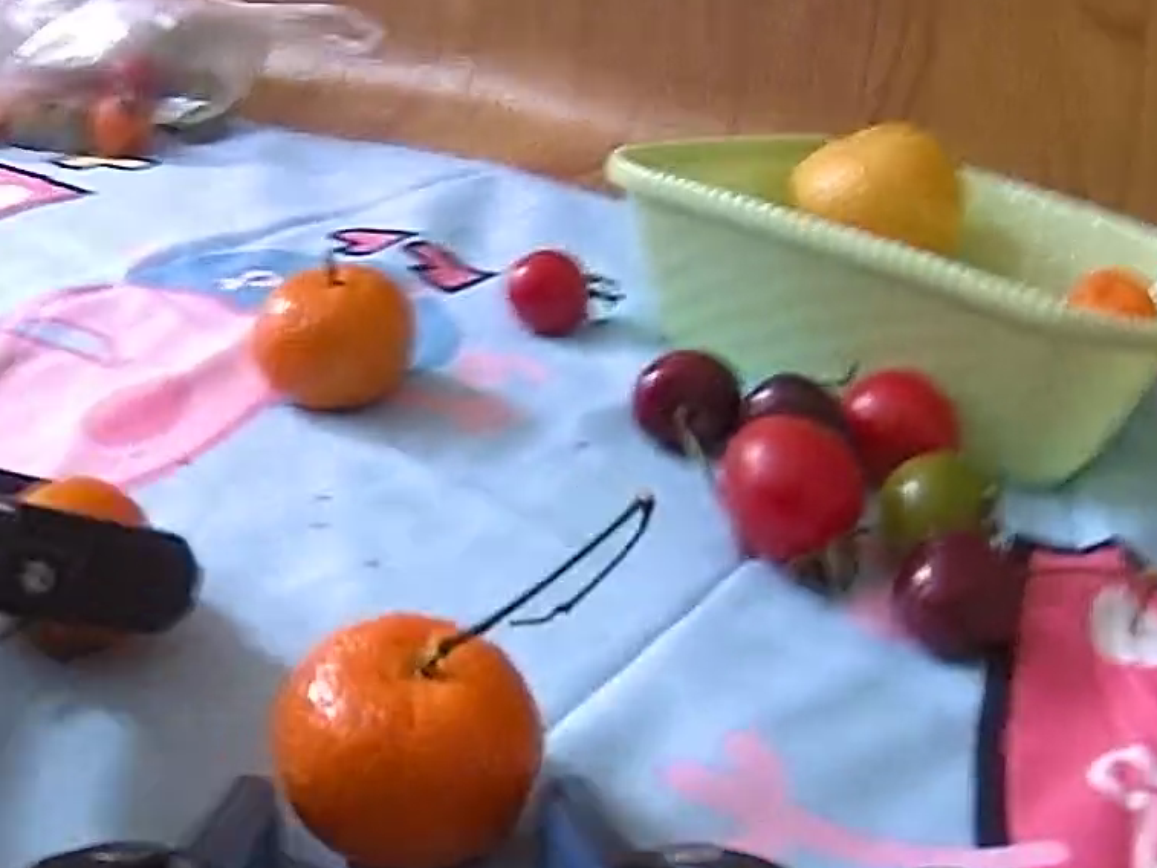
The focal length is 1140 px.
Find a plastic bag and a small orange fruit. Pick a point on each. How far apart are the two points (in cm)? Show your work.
Plastic bag: pixel (95, 34), depth ≈ 53.4 cm
Small orange fruit: pixel (401, 744), depth ≈ 14.1 cm
Difference in the image plane ≈ 33.0 cm
Depth difference = 53.4 − 14.1 = 39.3 cm
Total distance = √(difference in the image plane² + depth difference²) = √(33.0² + 39.3²) = 51.3 cm
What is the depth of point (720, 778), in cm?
17.8
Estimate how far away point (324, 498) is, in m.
0.254
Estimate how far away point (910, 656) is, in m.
0.202
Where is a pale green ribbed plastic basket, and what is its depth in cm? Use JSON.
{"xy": [757, 283], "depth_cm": 28.8}
